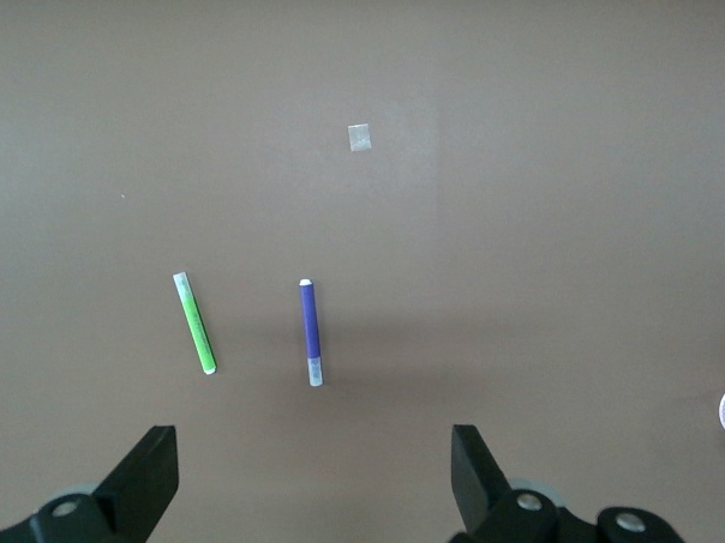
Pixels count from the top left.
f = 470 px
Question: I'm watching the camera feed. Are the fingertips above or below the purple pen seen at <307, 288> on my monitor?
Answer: In the image, the fingertips are below the purple pen seen at <307, 288>.

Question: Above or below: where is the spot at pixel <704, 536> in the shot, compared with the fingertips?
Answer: In the shot, the spot at pixel <704, 536> is below the fingertips.

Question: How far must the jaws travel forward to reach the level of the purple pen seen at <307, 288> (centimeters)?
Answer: The purple pen seen at <307, 288> is 39.9 cm ahead.

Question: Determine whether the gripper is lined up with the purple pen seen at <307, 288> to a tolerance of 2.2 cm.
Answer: nope

